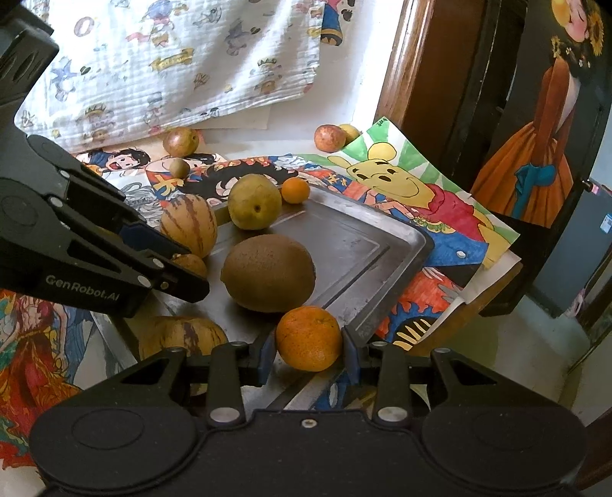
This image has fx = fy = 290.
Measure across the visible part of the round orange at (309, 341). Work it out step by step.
True size ≈ 3.2 cm
Endpoints: (309, 306), (309, 371)
Size in pixels = 371 − 306 = 65 px
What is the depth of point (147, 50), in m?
0.292
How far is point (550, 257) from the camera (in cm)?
122.6
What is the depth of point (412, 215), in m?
0.339
